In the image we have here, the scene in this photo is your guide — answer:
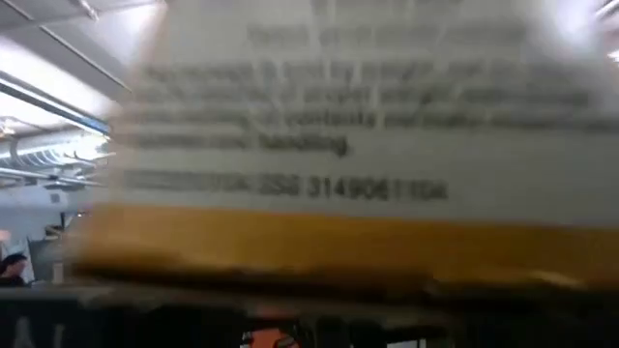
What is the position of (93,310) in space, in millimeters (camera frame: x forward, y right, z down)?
(36, -25, 16)

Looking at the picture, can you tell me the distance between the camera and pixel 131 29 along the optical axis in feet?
9.042

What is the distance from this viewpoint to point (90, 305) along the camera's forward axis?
0.122 feet

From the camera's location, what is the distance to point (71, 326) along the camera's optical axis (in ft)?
0.115

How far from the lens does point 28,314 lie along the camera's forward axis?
0.035 metres

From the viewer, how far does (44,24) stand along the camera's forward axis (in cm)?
243.1

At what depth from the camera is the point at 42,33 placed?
246.7 cm

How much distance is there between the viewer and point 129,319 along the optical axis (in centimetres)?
4.1

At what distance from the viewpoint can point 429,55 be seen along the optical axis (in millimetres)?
68

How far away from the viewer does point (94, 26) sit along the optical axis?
259.0 cm
